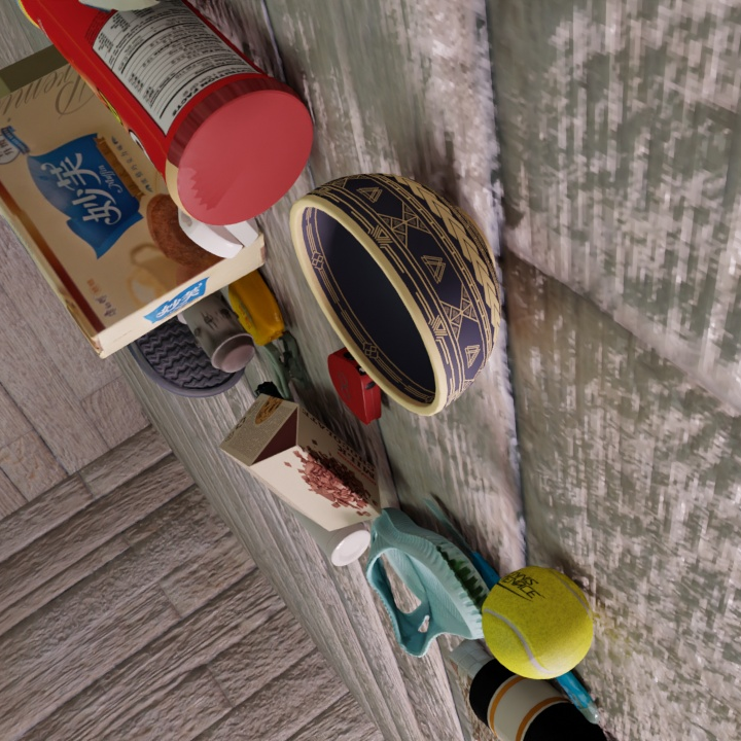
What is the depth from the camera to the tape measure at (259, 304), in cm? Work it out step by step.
Opposite edges: (240, 278), (274, 340)
Actual size across the line of sight: about 6.1 cm
Size in the image = sqrt((274 - 240)^2 + (340 - 278)^2) = 71 px
Focal length: about 940 px
Depth = focal length * actual size / size in the image = 940 * 6.1 / 71 = 80.8 cm
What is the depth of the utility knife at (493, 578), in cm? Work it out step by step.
Opposite edges: (427, 499), (599, 721)
Actual size across the line of sight: about 21.0 cm
Size in the image = sqrt((599 - 427)^2 + (721 - 499)^2) = 281 px
Depth = focal length * actual size / size in the image = 940 * 21.0 / 281 = 70.2 cm
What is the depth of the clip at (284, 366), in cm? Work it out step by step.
Opposite edges: (278, 338), (299, 399)
Actual size across the line of sight: about 5.9 cm
Size in the image = sqrt((299 - 278)^2 + (399 - 338)^2) = 65 px
Depth = focal length * actual size / size in the image = 940 * 5.9 / 65 = 85.3 cm
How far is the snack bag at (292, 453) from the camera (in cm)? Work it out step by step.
Opposite edges: (244, 413), (373, 519)
Actual size across the line of sight: about 15.1 cm
Size in the image = sqrt((373 - 244)^2 + (519 - 413)^2) = 167 px
Depth = focal length * actual size / size in the image = 940 * 15.1 / 167 = 85.0 cm
